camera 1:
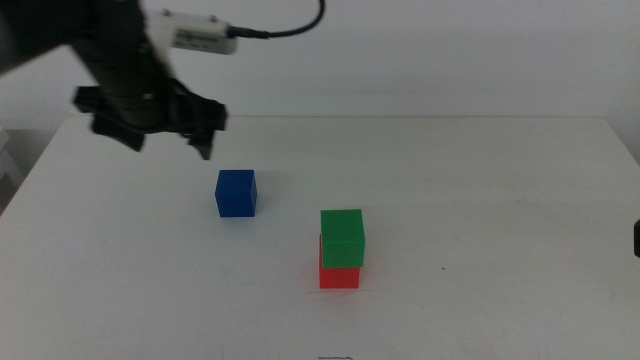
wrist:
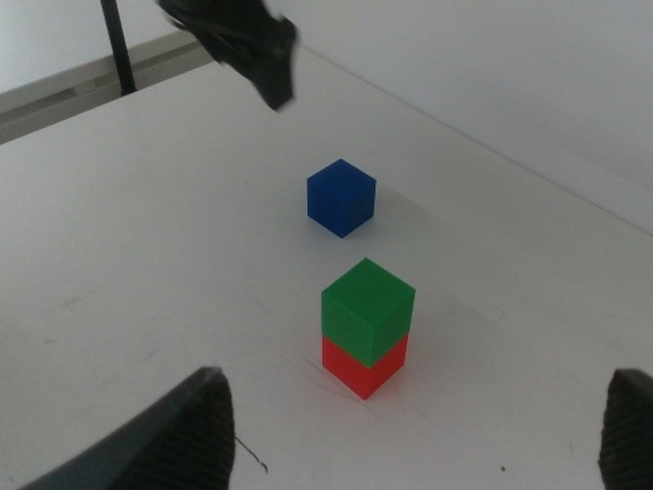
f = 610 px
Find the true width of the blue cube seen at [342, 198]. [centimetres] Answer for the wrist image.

around 7.5 centimetres

